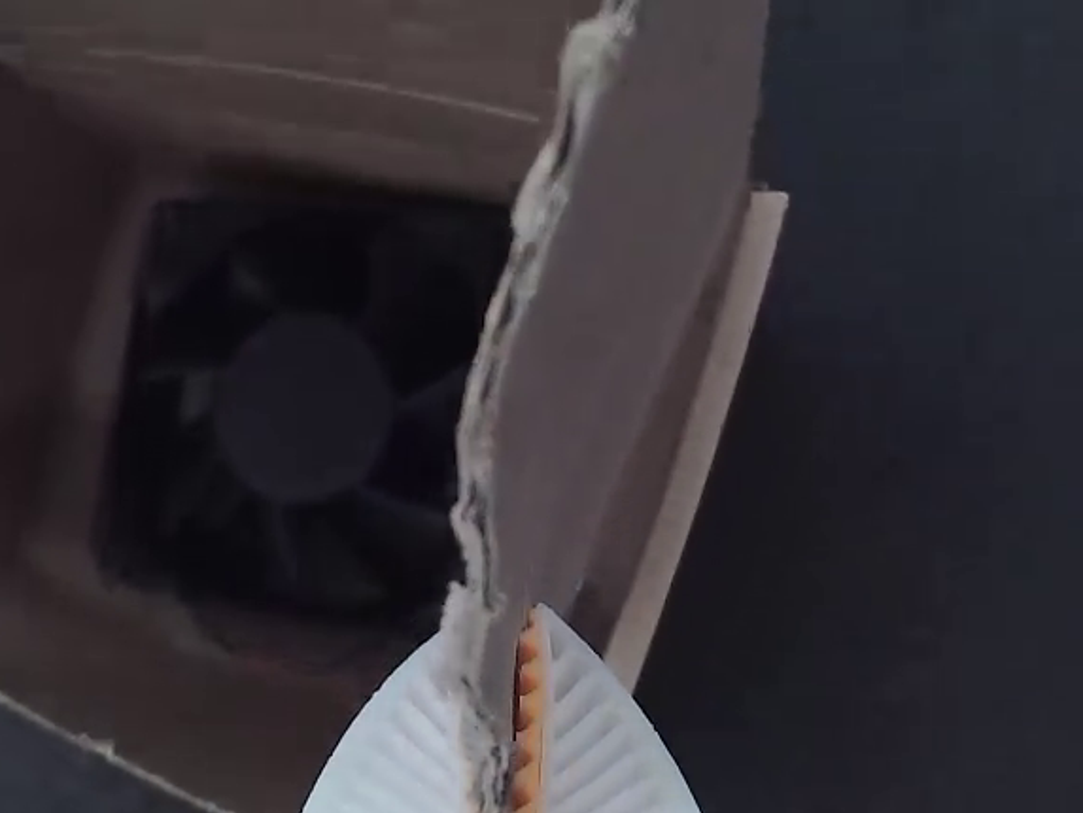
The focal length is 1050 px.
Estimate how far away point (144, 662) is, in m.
0.237
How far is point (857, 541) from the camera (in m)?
0.236
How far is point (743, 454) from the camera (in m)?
0.241
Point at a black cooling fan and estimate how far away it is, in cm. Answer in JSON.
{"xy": [301, 407], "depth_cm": 22.9}
